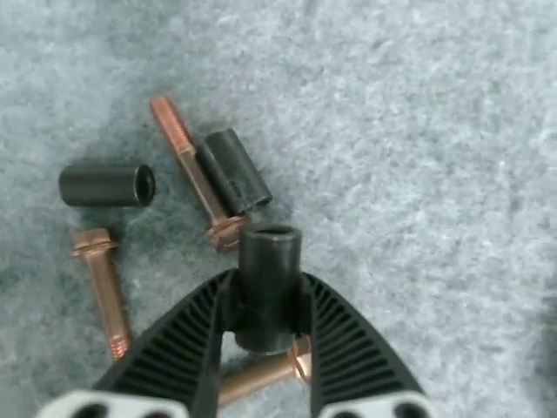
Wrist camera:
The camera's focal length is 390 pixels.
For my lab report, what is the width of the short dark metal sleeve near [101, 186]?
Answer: 17 millimeters
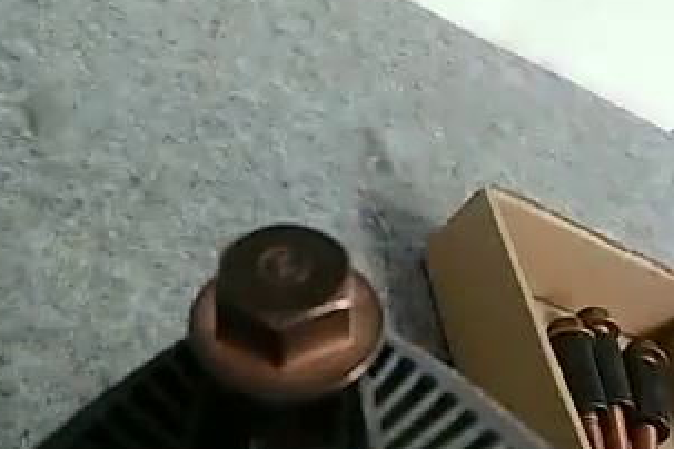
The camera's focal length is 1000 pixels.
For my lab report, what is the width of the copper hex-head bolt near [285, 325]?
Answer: 21 millimeters
